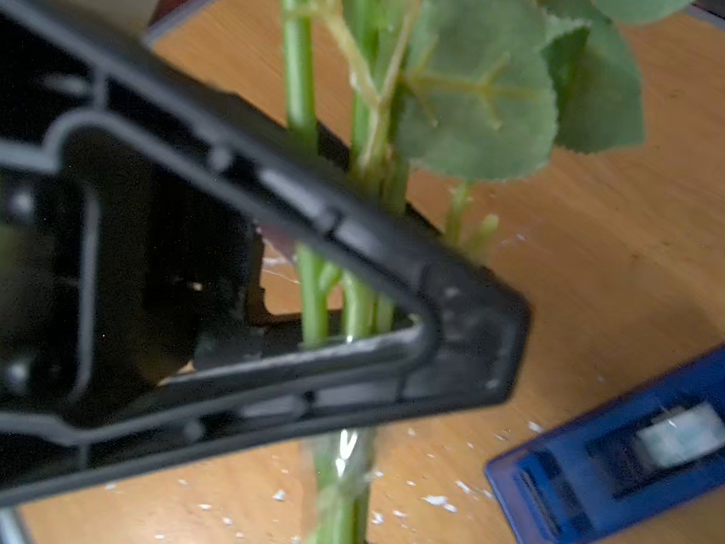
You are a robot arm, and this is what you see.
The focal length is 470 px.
1. am i right that the surface at <557, 422> is further from camera than the surface at <663, 241>
(Y/N)
N
2. Can you see whether the surface at <629, 542> or the surface at <412, 42> is farther from the camera?
The surface at <629, 542>
3. Estimate the extra distance from the camera to the surface at <619, 257> compared with the surface at <493, 520>.
About 7.7 cm
4. How far back from the lens is the surface at <494, 499>?
About 30.5 cm
5. From the surface at <629, 542>, how far is the surface at <619, 257>?
About 18.8 cm
6. Give the 3D distance separating the surface at <493, 520> and the surface at <557, 422>.
About 7.5 cm
